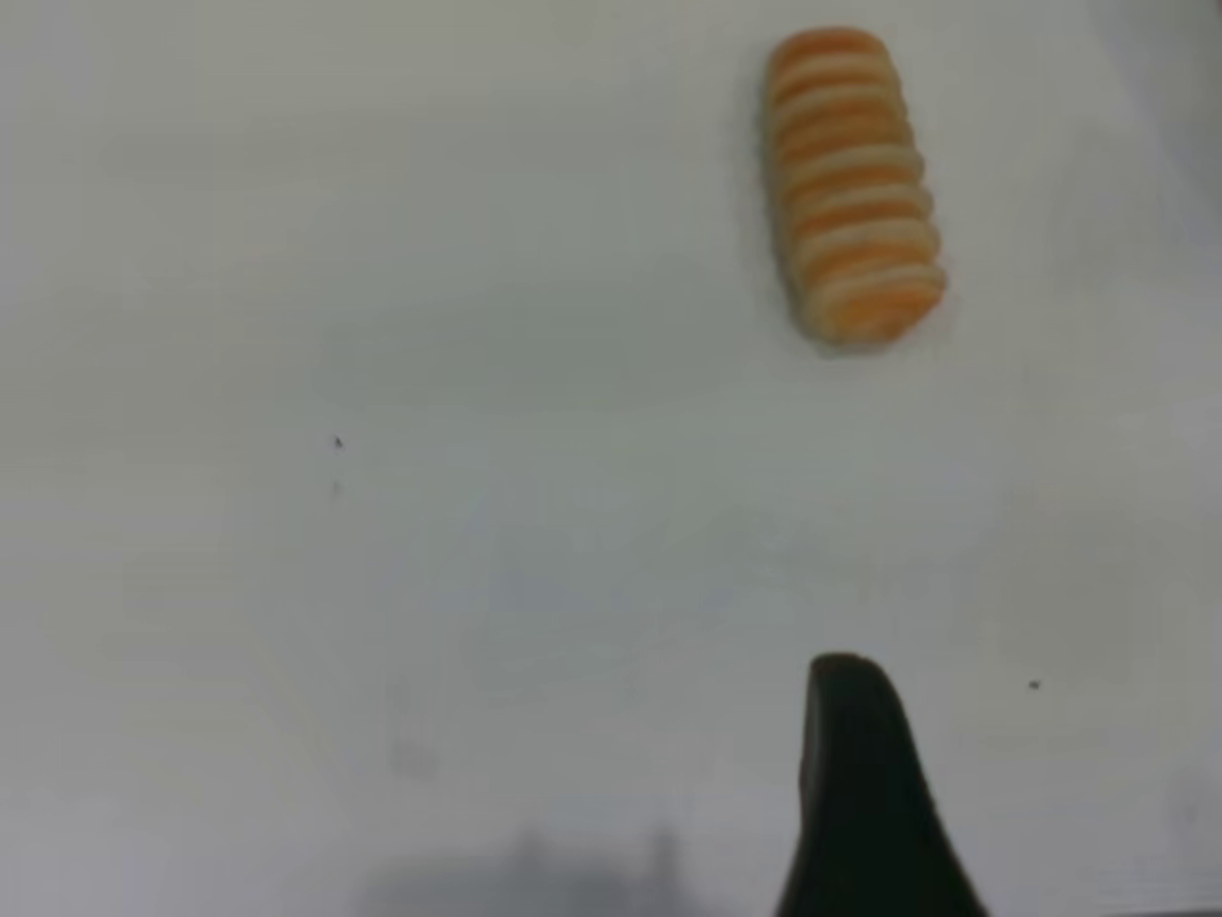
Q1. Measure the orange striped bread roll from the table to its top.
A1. around 44 millimeters

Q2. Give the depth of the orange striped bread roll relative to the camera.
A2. around 482 millimeters

